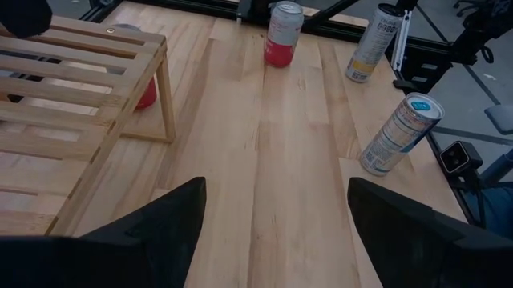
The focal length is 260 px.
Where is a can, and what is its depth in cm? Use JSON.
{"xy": [419, 112], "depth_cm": 33.4}
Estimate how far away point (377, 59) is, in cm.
55.9
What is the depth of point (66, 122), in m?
0.192
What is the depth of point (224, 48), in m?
0.611
